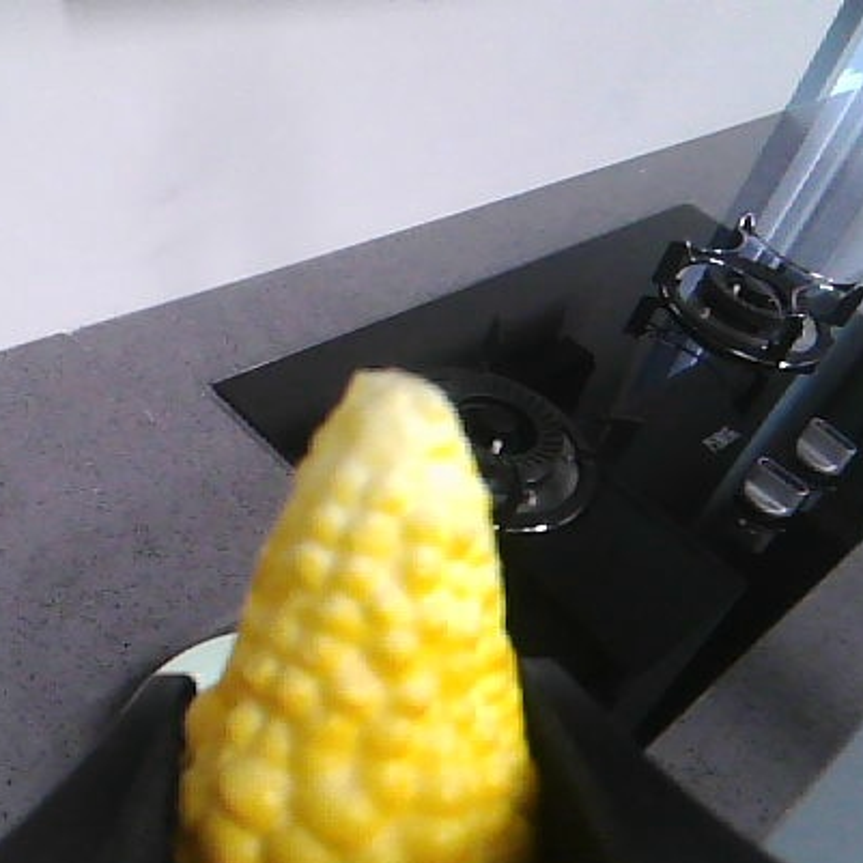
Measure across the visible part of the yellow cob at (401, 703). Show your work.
True size ≈ 3.1 cm
Endpoints: (196, 700), (519, 705)
Size in the image = √((519 − 196)² + (705 − 700)²) = 323 px
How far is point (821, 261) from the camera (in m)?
1.261
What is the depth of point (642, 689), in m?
0.703
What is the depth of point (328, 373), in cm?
86.9
